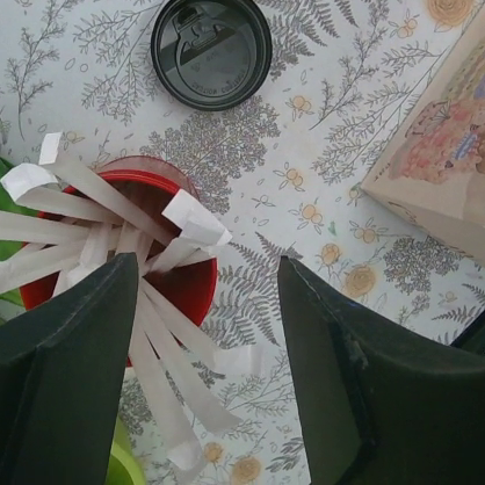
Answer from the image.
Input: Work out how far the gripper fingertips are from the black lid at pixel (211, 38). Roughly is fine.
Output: About 25 cm.
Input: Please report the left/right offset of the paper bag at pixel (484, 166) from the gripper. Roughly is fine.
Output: About 16 cm right, I think.
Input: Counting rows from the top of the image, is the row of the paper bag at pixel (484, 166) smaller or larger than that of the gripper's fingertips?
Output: The row number is smaller for the paper bag at pixel (484, 166).
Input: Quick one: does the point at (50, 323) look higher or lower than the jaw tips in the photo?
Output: In the photo, the point at (50, 323) appears lower than the jaw tips.
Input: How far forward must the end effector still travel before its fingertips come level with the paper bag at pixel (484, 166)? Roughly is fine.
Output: 11 cm from the fingertips.
